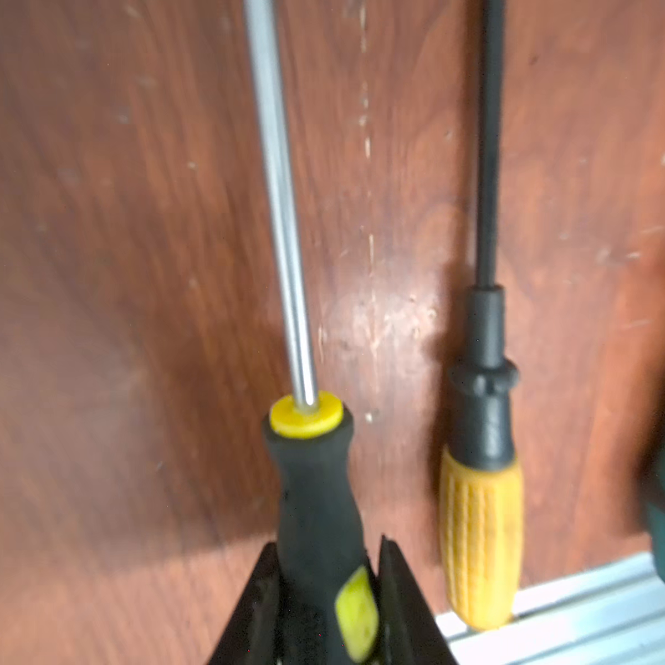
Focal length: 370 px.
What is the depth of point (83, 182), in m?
0.069
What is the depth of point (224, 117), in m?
0.070
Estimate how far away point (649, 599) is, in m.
0.166
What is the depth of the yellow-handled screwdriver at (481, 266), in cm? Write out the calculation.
True size: about 13.7 cm
Endpoints: (481, 63), (481, 630)
Apparent size = 630 - 63 = 567 px
Depth = focal length * true size / apparent size = 370 * 13.7 / 567 = 8.9 cm
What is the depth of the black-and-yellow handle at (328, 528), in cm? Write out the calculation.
True size: about 1.8 cm
Endpoints: (277, 532), (362, 526)
Apparent size = sqrt((362 - 277)^2 + (532 - 526)^2) = 85 px
Depth = focal length * true size / apparent size = 370 * 1.8 / 85 = 7.8 cm
